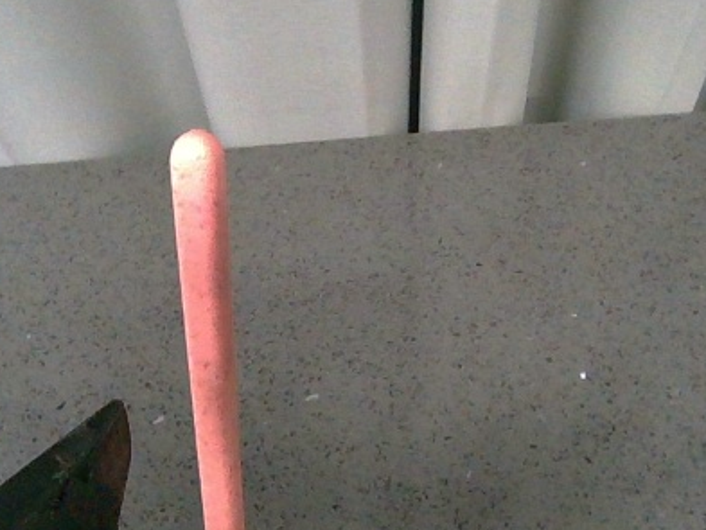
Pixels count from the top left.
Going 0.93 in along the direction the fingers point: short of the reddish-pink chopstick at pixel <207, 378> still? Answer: no
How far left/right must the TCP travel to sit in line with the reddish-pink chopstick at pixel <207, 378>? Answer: 1.2 in to the left
